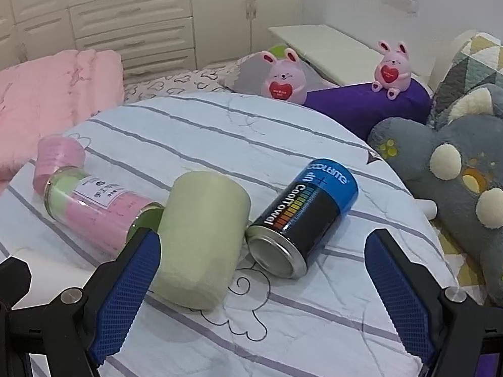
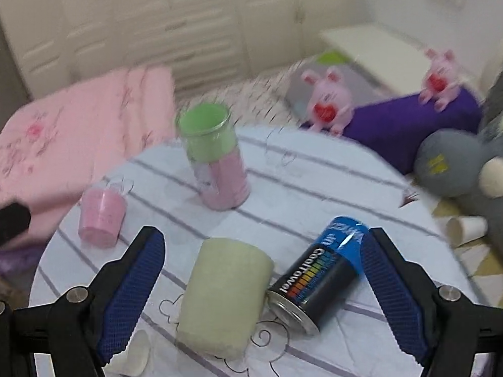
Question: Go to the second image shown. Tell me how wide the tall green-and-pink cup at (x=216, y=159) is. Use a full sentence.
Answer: The real-world width of the tall green-and-pink cup at (x=216, y=159) is close to 6.1 cm.

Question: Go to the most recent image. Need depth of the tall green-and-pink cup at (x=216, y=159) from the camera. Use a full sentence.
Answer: Seen from the camera, the tall green-and-pink cup at (x=216, y=159) lies at a depth of 36.1 cm.

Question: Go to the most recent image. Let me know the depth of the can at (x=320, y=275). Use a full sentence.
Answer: From the look of it, the can at (x=320, y=275) is 25.1 cm from the camera.

